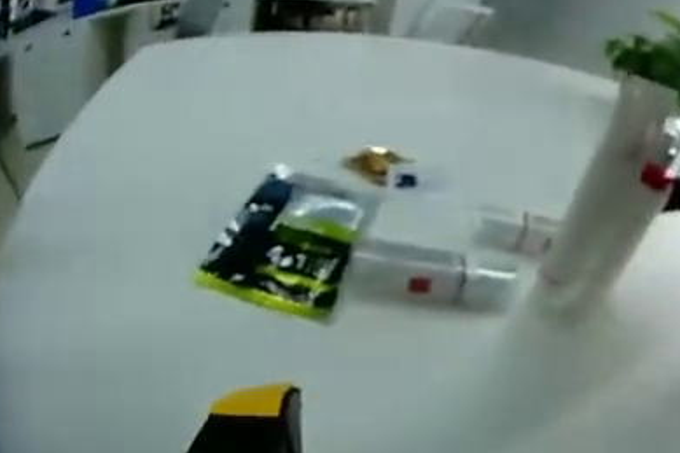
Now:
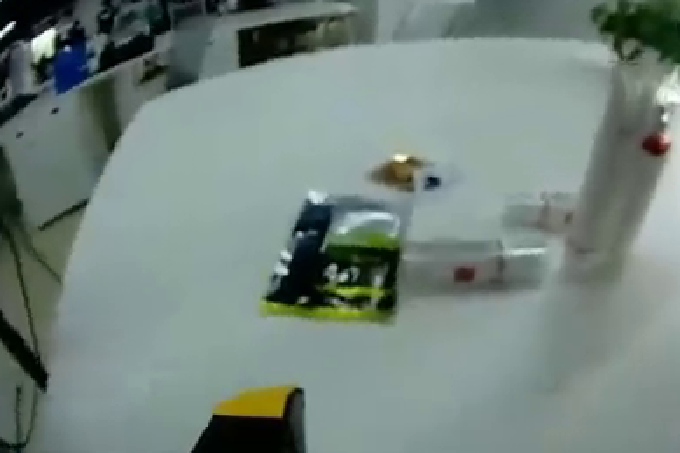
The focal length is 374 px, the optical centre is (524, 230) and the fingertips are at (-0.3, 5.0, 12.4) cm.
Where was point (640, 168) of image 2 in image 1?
[635, 202]
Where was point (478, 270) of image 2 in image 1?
[434, 283]
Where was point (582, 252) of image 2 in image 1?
[555, 284]
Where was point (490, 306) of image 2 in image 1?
[442, 325]
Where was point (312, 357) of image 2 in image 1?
[241, 342]
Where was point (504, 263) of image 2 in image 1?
[466, 281]
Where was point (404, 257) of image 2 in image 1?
[357, 255]
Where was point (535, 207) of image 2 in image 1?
[514, 226]
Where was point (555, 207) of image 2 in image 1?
[534, 230]
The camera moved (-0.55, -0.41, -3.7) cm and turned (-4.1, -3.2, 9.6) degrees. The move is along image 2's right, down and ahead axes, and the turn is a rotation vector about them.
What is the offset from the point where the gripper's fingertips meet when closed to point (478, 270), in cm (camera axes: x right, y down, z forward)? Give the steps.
Match in image 1: (434, 283)
Lens distortion: too large to triangulate
Estimated depth ~ 29.9 cm
Right of the camera = (x - centre x) * depth / focal length = (478 - 524) * 29.9 / 374 = -3.7 cm
Down from the camera = (y - centre y) * depth / focal length = (270 - 230) * 29.9 / 374 = 3.2 cm
Offset = (right, down, depth) - fingertips = (-3.7, 3.2, 29.9) - (-0.3, 5.0, 12.4) = (-3.4, -1.8, 17.5) cm
If I closed now, would that point be between the fingertips? no
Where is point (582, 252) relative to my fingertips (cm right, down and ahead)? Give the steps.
Match in image 1: (555, 284)
Lens distortion: small
Corrected for the turn = (555, 284) rotated by (4.1, 3.2, -9.6) degrees = (582, 250)
Shift in y = 250 - 252 = -2 px, too small to triangulate
Estimated depth ~ 31.8 cm
Right of the camera = (x - centre x) * depth / focal length = (582 - 524) * 31.8 / 374 = 4.9 cm
Down from the camera = (y - centre y) * depth / focal length = (252 - 230) * 31.8 / 374 = 1.9 cm
Offset = (right, down, depth) - fingertips = (4.9, 1.9, 31.8) - (-0.3, 5.0, 12.4) = (5.2, -3.1, 19.4) cm
If I closed now, would that point be between the fingertips? no
